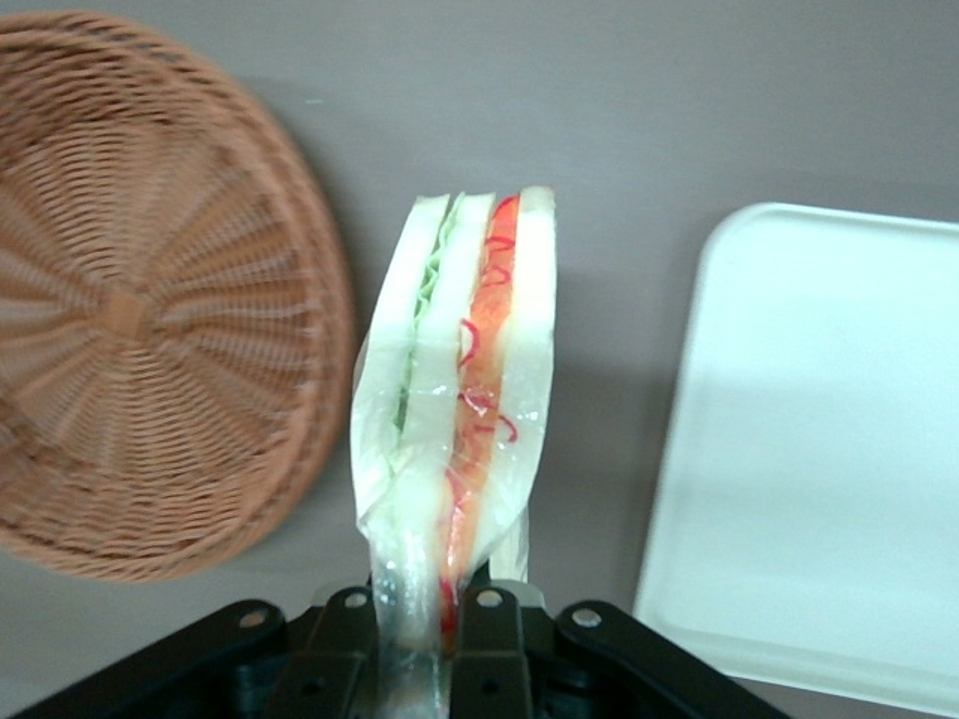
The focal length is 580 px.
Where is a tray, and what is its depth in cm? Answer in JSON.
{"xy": [839, 448], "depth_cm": 31.7}
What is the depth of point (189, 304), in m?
0.336
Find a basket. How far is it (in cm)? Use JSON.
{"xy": [135, 315], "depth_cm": 34.3}
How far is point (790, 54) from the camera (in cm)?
29.1
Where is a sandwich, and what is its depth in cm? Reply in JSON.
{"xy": [457, 397], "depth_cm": 13.9}
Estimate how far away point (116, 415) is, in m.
0.355
